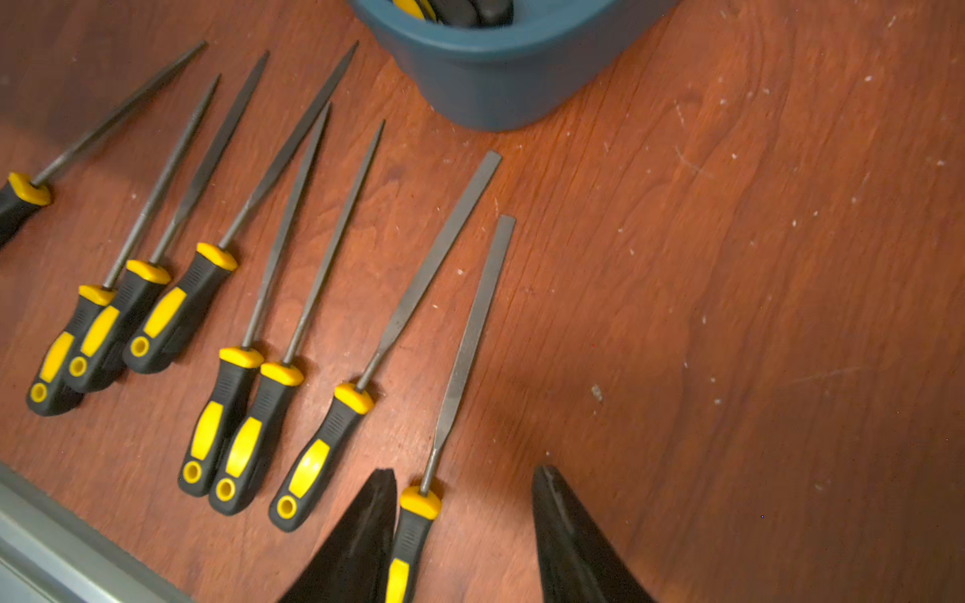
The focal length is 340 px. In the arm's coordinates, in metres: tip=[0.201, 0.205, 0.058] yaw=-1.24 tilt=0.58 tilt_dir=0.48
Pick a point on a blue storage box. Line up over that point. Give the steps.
Blue storage box: pixel (494, 78)
Where the gripper would land: (485, 437)
Error right in the picture ≈ 0.005 m
Error up in the picture ≈ 0.117 m
Picture right, in the arm's axes = (cos(yaw), sin(yaw)) = (cos(-1.24), sin(-1.24)) = (0.325, -0.946)
Picture up, in the arm's axes = (-sin(yaw), cos(yaw)) = (0.946, 0.325)
Move = error right * picture right + error up * picture up = 0.005 * (0.325, -0.946) + 0.117 * (0.946, 0.325) = (0.112, 0.033) m
Goal = tip + move = (0.201, 0.205) + (0.112, 0.033) = (0.313, 0.238) m
Length of the move = sqrt(0.112^2 + 0.033^2) = 0.117 m
Lined up already (within 0.02 m)? 0.117 >= 0.02, so no
